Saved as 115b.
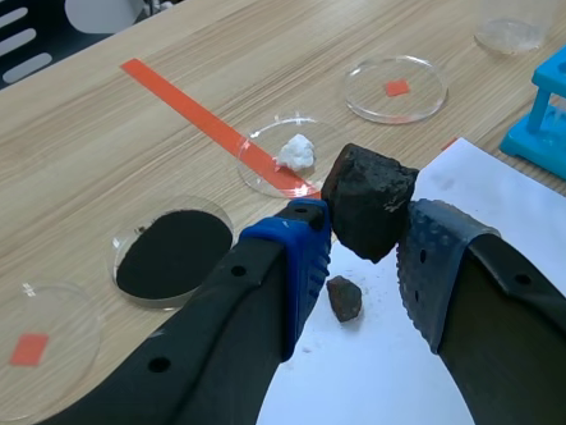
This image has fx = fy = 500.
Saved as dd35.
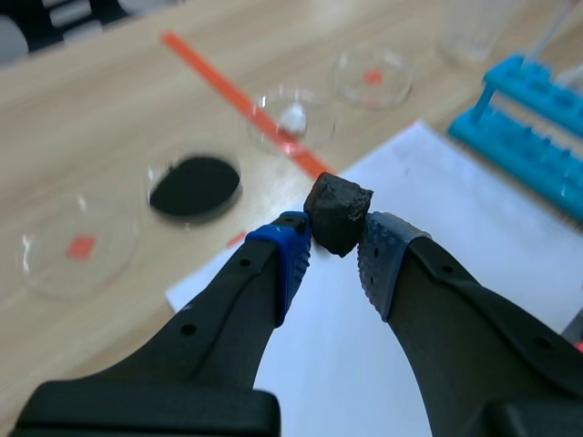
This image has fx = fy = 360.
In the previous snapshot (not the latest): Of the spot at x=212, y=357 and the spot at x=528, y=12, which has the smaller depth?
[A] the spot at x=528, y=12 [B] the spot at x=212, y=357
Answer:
B
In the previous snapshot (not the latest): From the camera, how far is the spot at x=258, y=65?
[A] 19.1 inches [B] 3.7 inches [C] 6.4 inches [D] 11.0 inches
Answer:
A
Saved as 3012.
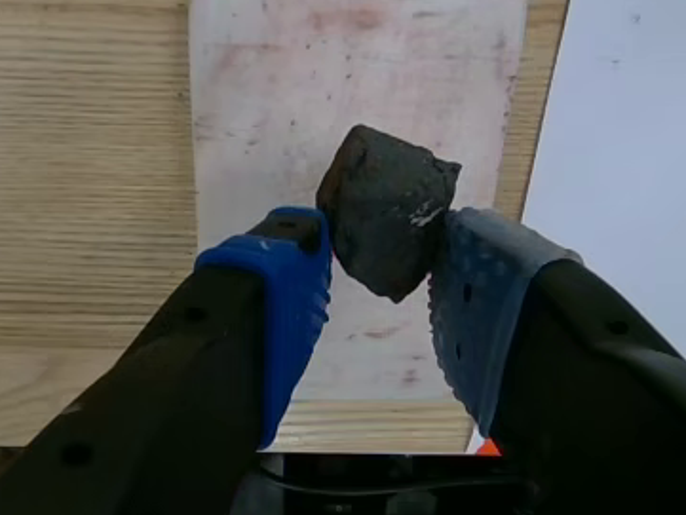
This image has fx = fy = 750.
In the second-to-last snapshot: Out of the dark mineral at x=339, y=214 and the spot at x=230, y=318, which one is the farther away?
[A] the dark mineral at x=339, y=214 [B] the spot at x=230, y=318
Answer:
A
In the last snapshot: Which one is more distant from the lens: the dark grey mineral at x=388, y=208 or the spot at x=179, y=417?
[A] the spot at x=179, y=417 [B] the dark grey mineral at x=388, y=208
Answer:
B
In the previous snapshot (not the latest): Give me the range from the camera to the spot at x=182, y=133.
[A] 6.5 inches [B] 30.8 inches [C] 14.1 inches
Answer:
C
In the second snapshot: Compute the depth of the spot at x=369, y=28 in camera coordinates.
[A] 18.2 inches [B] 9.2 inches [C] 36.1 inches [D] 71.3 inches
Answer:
A
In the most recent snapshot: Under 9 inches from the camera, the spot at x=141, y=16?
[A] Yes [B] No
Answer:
A
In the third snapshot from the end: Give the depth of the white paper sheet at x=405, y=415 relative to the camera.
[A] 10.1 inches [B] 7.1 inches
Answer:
A
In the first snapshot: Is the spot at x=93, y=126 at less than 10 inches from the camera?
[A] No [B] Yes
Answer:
A
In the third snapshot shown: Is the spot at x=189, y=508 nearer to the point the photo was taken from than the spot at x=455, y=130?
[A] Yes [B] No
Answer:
A
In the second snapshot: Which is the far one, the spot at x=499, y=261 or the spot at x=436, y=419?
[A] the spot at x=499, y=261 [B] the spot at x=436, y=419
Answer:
A
